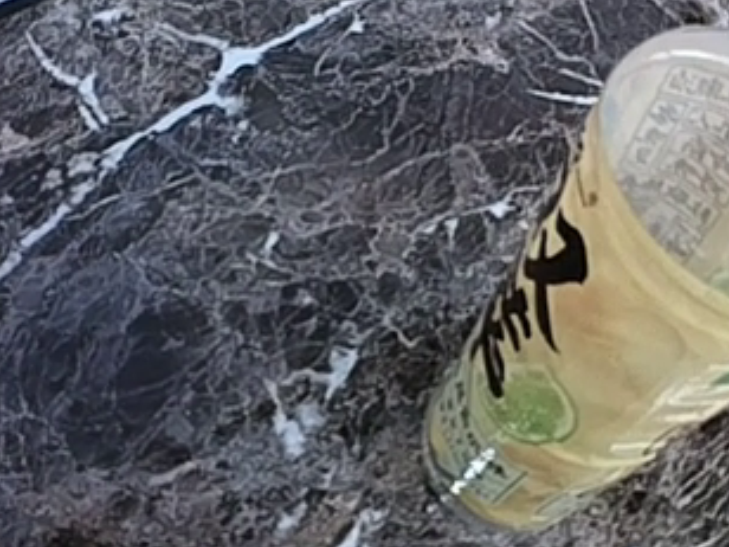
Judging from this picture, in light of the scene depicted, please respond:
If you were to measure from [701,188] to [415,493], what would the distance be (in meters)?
0.18

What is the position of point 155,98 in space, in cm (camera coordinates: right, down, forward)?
(-8.8, -7.4, 32.9)

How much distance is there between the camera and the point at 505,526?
0.820 ft

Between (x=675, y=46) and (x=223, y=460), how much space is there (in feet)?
0.64

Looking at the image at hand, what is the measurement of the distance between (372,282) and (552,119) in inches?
4.66

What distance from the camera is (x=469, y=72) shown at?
0.36m

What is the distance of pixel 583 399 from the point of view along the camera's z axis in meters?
0.16

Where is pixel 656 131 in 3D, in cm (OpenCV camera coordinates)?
(4.6, -2.2, 12.1)

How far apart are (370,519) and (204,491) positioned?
0.180 ft

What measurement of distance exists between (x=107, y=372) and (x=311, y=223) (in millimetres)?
95

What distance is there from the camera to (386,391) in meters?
0.28

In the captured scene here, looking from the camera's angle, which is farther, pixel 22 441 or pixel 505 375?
pixel 22 441

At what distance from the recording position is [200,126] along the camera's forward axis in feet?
1.07

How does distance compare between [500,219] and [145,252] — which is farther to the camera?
[500,219]

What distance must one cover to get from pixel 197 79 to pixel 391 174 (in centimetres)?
9.4

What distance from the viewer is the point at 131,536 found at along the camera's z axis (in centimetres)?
24.6

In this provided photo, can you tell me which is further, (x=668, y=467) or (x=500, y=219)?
(x=500, y=219)

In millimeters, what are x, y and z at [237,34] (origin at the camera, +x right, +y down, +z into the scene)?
(-57, -107, 352)

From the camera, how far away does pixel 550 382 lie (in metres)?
0.17

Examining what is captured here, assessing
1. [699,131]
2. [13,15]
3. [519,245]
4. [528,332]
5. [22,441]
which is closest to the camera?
[699,131]

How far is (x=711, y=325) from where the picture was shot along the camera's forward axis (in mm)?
123

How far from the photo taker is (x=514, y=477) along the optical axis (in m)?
0.21

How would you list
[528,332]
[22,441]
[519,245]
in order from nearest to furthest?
[528,332], [22,441], [519,245]
